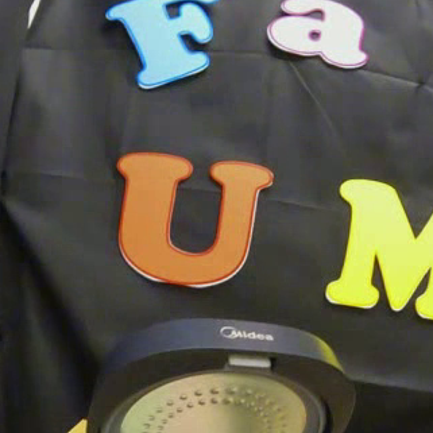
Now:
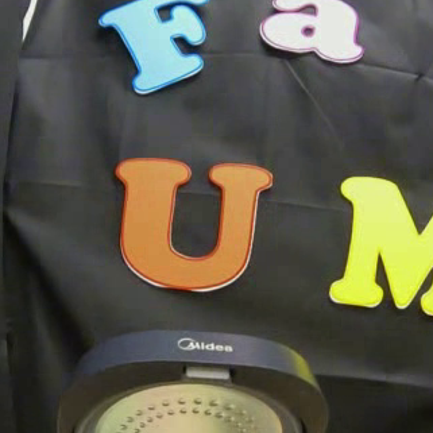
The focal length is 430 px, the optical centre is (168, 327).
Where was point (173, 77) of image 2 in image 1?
[178, 73]
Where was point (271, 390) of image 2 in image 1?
[306, 380]
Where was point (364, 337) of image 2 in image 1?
[359, 339]
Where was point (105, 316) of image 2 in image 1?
[101, 309]
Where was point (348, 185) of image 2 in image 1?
[347, 187]
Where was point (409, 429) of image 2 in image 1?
[398, 426]
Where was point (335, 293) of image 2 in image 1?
[331, 293]
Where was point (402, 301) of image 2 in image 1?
[397, 303]
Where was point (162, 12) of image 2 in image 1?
[170, 9]
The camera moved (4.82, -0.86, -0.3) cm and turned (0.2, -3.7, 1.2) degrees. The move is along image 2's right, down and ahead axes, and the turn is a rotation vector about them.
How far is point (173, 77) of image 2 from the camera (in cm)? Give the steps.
Match in image 1: (178, 73)
Lens distortion: too large to triangulate
Depth by eye ≈ 77.3 cm
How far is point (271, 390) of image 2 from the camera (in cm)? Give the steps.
Match in image 1: (306, 380)
Lens distortion: too large to triangulate
Depth by eye ≈ 29.6 cm
